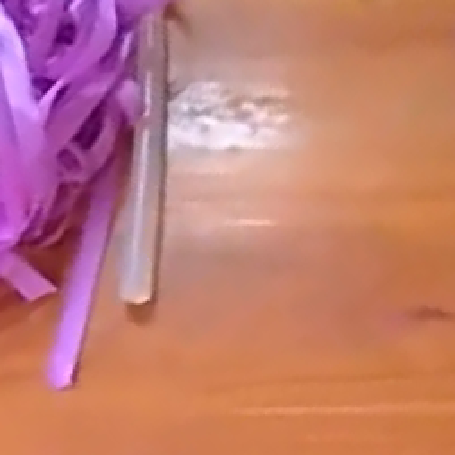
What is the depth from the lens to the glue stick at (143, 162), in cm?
39.8
